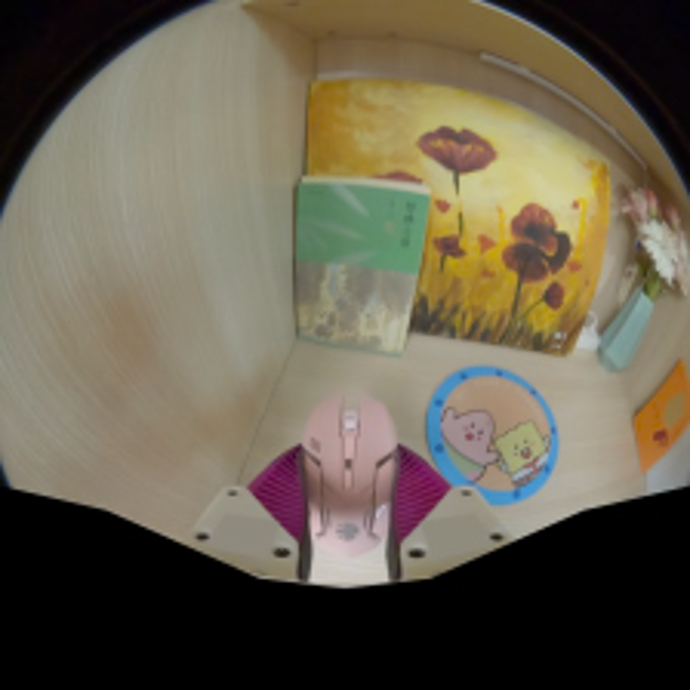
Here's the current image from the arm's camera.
does pixel (284, 472) sit closer to the lens than pixel (235, 226) does
Yes or no? Answer: yes
does pixel (232, 457) sit closer to the lens than pixel (149, 503) does
Yes or no? Answer: no
does pixel (155, 435) sit closer to the lens than pixel (174, 158) does
Yes or no? Answer: no
How far is it from pixel (174, 158) over to pixel (235, 226)? Reply in plain English. Answer: About 9.9 cm.
